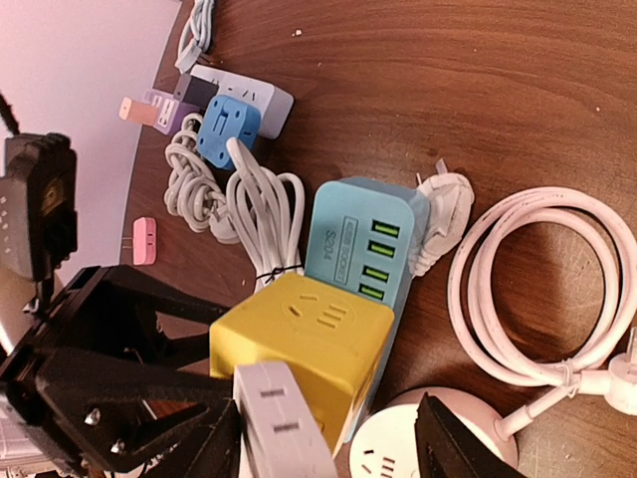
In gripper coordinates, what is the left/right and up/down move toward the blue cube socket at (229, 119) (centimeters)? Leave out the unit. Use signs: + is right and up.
(-7.9, 7.2)
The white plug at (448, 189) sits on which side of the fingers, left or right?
right
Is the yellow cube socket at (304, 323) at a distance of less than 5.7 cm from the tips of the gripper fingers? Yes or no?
Yes.
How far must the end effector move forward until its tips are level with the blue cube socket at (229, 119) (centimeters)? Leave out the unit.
20.9
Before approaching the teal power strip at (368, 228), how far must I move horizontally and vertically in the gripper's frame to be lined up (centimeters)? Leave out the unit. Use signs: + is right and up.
(1.8, 3.0)
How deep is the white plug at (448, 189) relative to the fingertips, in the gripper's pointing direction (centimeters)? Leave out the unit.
9.9
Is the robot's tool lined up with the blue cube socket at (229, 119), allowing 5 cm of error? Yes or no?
No.
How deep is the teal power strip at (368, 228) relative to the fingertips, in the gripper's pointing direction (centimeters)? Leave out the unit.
7.8
